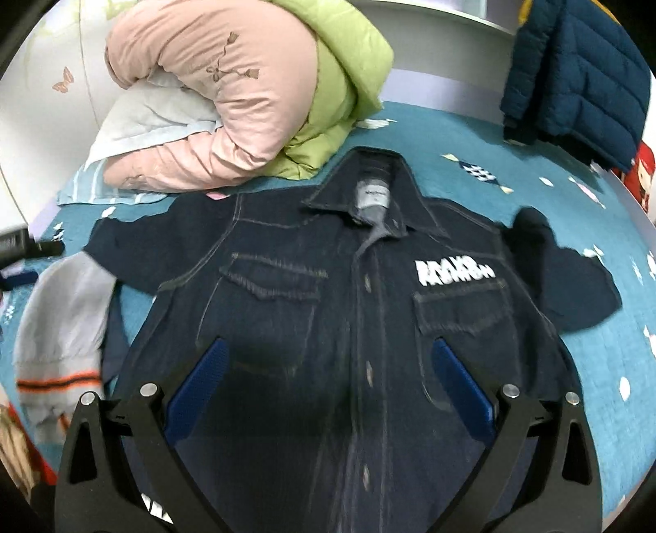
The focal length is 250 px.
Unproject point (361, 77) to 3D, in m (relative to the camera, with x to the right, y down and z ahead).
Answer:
(0.063, -0.356, 0.375)

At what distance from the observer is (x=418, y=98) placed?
0.725 m

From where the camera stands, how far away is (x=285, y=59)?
275 millimetres

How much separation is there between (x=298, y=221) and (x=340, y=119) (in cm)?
26.8

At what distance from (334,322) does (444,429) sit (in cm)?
15.4

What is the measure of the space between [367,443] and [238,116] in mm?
420

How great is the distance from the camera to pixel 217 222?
0.335 metres

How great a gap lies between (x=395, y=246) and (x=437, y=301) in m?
0.088

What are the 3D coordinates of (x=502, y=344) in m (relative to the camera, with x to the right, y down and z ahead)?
(0.186, 0.082, 0.216)

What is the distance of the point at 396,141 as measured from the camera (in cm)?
52.0

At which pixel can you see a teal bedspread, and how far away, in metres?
[451, 135], 0.570 metres

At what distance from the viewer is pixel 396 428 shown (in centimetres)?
18.4

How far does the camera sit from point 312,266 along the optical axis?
295 millimetres

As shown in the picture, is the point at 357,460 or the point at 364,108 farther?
the point at 364,108

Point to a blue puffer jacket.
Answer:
(574, 74)

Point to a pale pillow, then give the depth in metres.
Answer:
[152, 119], 0.324 metres

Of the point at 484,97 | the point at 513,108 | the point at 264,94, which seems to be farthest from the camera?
the point at 484,97

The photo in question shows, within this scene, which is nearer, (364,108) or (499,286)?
(499,286)

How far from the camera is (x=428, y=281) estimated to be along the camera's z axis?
0.276 m

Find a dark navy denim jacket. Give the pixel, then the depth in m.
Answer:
(349, 295), 0.271 m

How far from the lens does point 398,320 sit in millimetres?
251
